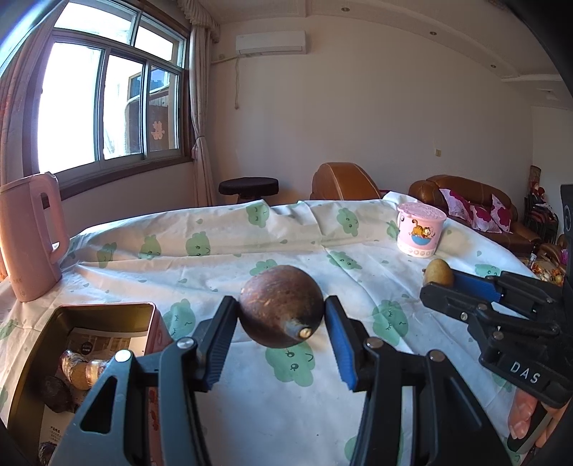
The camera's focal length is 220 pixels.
Query: Depth to the surface at <241, 358>, please.
Result: Around 0.180 m.
Query: Tell me how far into the scene the surface at <404, 236> sits, measured from the camera.
Result: Around 0.363 m.
Query: If I'm looking through this camera, how far away is the surface at <254, 174>?
Result: Around 2.428 m.
Query: I'm trying to tell which is farther from the camera, the surface at <457, 164> or the surface at <112, 250>.
Result: The surface at <457, 164>.
Query: Which has the lower depth value, the surface at <348, 113> or the surface at <125, 299>?
Result: The surface at <125, 299>.
Query: Please determine how far apart the surface at <348, 113> and the surface at <457, 164> are.
Result: Around 1.632 m.
